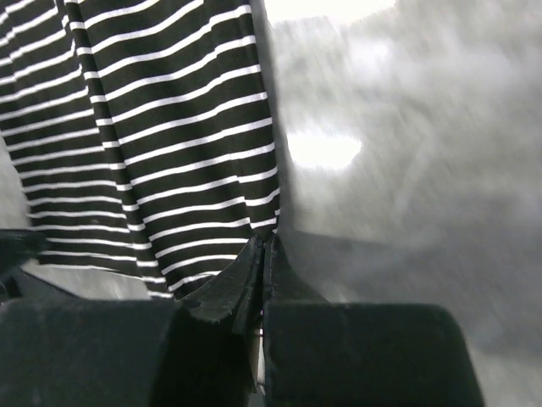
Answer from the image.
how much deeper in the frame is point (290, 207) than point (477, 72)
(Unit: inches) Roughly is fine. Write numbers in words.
Two inches

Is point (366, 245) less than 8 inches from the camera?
Yep

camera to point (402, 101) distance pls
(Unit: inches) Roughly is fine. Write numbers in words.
Four inches

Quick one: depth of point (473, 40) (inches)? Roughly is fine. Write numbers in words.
Four inches

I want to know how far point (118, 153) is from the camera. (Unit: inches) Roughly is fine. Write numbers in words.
Seven inches

